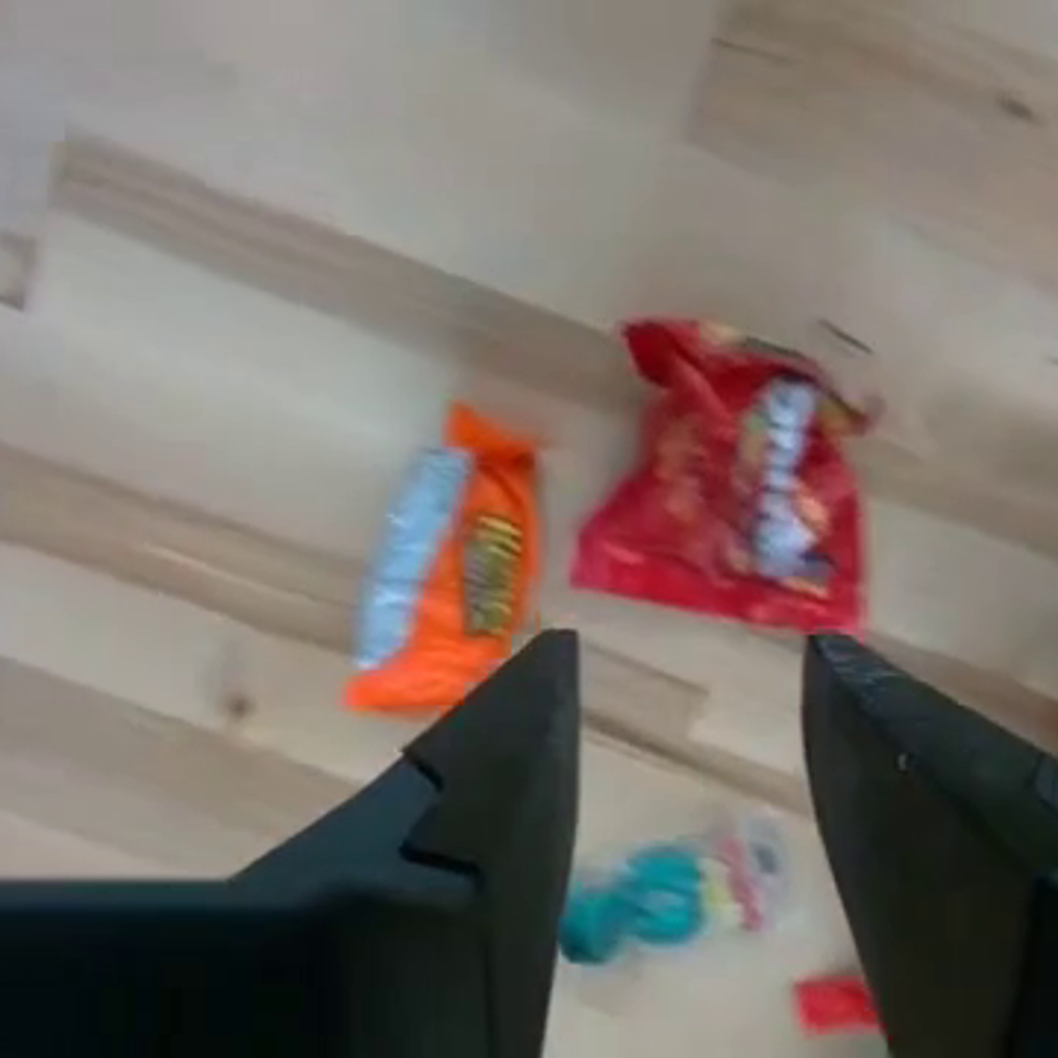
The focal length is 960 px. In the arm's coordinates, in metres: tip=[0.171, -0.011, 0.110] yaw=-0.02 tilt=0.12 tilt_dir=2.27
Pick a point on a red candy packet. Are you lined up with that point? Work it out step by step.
Red candy packet: pixel (724, 533)
Going straight down, the gripper lands at: (712, 482)
Error right in the image ≈ 0.003 m
Error up in the image ≈ -0.012 m
Image right, in the arm's axes = (cos(yaw), sin(yaw)) = (cos(-0.02), sin(-0.02)) = (1.000, -0.020)
Image up, in the arm's axes = (-sin(yaw), cos(yaw)) = (0.020, 1.000)
Move = error right * image right + error up * image up = 0.003 * (1.000, -0.020) + (-0.012) * (0.020, 1.000) = (0.003, -0.012) m
Target = tip + move = (0.171, -0.011) + (0.003, -0.012) = (0.174, -0.023) m
Length of the move = sqrt(0.003^2 + (-0.012)^2) = 0.012 m
Lined up (within 0.02 m)? 0.012 < 0.02, so yes
